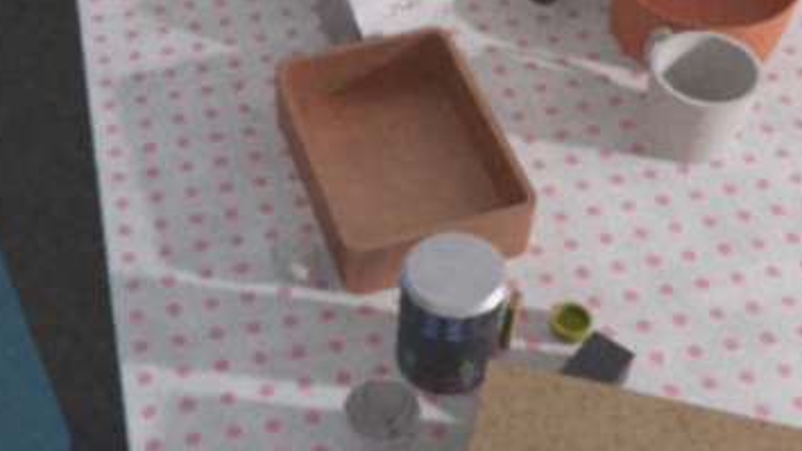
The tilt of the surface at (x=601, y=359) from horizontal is 0 degrees.
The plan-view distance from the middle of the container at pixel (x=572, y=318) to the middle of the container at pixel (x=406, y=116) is 20.4cm.
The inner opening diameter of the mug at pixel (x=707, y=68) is 8.0cm.
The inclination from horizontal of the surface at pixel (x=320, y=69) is 89 degrees.
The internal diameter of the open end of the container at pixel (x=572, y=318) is 2.6cm.
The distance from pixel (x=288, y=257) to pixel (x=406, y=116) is 20.6cm.
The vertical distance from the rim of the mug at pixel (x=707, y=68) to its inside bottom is 7.1cm.
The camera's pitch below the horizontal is 50 degrees.
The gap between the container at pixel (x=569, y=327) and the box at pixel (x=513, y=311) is 2.6cm.
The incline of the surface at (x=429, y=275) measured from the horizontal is 0 degrees.
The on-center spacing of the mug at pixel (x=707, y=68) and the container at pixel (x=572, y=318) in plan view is 24.3cm.
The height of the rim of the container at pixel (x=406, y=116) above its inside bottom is 5.0cm.
